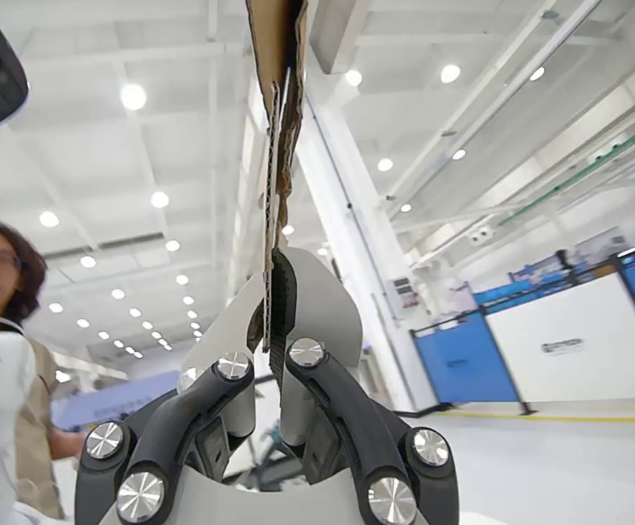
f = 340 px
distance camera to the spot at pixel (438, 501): 6 cm
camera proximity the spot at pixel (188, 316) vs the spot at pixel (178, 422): the spot at pixel (178, 422)
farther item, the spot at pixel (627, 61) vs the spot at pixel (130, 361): the spot at pixel (130, 361)
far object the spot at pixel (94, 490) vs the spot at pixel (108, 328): the spot at pixel (108, 328)
